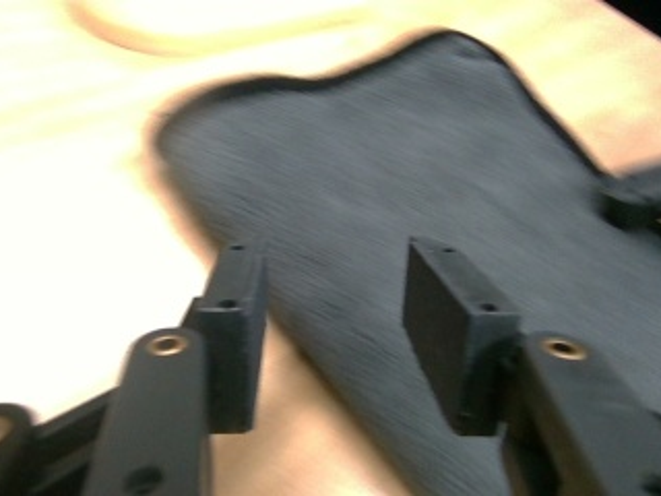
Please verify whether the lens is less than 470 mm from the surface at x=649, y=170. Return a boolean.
True
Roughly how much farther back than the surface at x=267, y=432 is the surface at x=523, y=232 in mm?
72 mm.
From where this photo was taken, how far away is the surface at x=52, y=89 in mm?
158 mm.
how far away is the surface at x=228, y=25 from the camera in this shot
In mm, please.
199 mm.
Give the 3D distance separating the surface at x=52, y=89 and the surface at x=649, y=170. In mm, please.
257 mm.
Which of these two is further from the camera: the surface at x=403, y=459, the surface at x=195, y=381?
The surface at x=403, y=459.
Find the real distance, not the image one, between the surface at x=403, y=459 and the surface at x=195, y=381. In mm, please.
71 mm.
